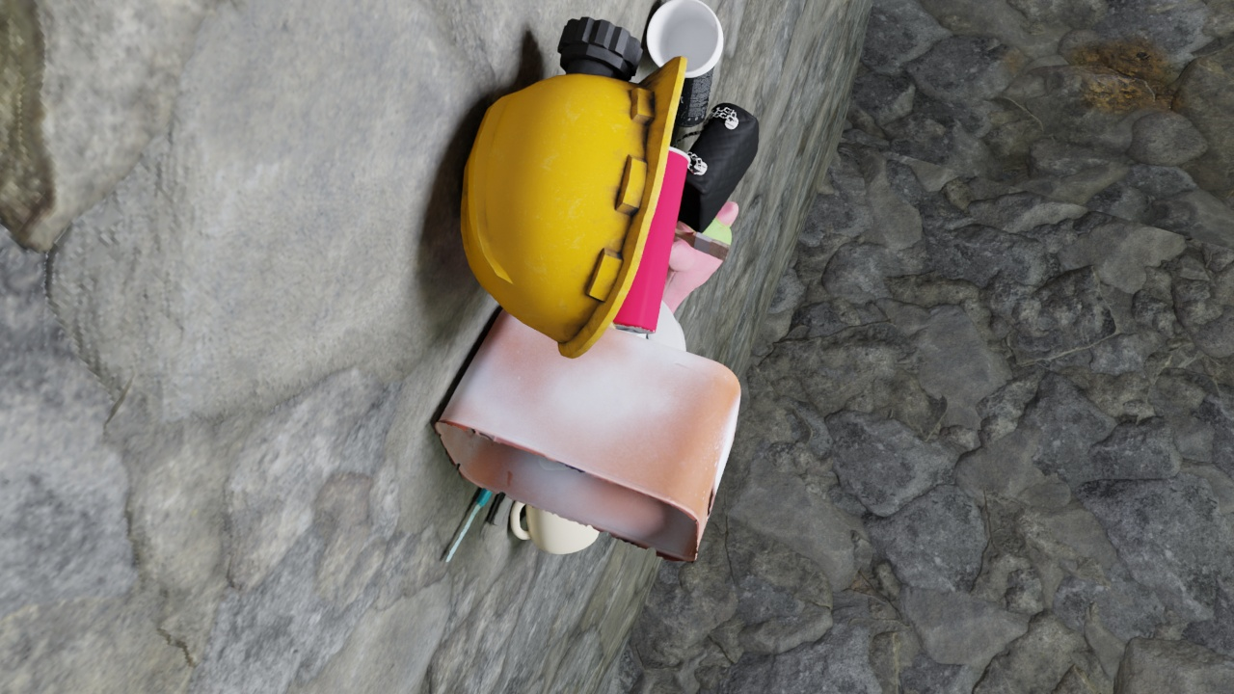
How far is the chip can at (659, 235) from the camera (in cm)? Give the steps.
Opposite edges: (687, 157), (631, 332)
Physical size parallel to the image plane ≈ 22.3 cm
Apparent size = √((687 - 631)² + (332 - 157)²) = 184 px
Focal length ≈ 880 px
Depth = focal length · physical size / apparent size = 880 · 22.3 / 184 = 106.7 cm
